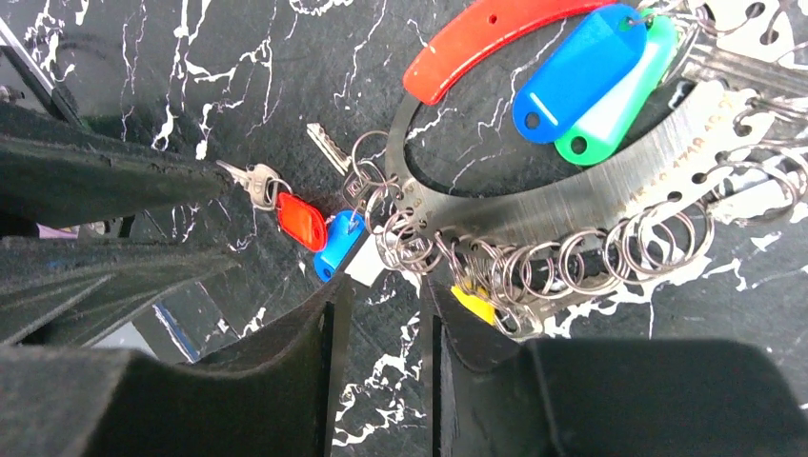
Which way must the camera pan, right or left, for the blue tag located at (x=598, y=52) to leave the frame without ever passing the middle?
left
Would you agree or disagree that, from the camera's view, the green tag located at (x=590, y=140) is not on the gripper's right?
disagree
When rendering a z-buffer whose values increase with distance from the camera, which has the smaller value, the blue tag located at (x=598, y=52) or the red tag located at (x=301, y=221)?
the blue tag
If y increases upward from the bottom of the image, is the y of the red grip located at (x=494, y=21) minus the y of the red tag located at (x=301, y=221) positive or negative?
positive
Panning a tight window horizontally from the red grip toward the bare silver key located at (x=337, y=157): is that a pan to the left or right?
left
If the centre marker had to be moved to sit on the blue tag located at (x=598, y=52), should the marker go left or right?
right
